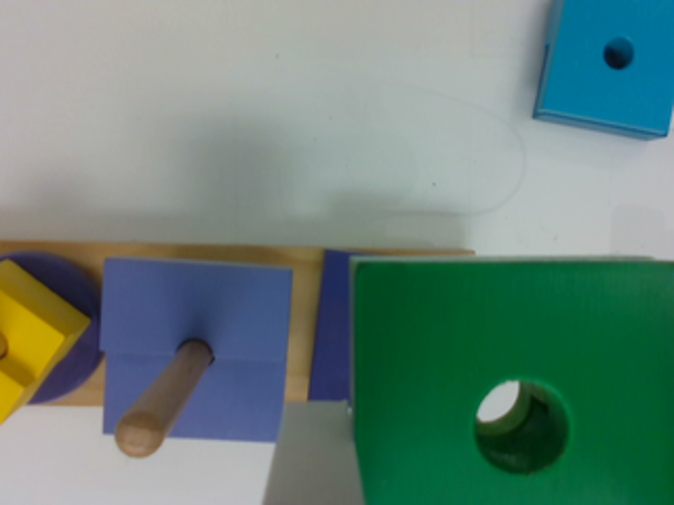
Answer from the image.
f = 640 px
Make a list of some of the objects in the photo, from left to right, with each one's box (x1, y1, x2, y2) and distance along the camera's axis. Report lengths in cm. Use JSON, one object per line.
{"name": "yellow block", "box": [0, 261, 91, 423], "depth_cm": 29.0}
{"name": "purple round block", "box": [0, 250, 103, 404], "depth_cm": 32.3}
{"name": "wooden peg board", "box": [0, 242, 472, 406], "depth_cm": 34.6}
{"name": "blue block", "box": [101, 259, 293, 442], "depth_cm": 27.1}
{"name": "blue block", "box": [310, 250, 354, 402], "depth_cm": 33.4}
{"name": "blue block", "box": [533, 0, 674, 139], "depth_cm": 34.4}

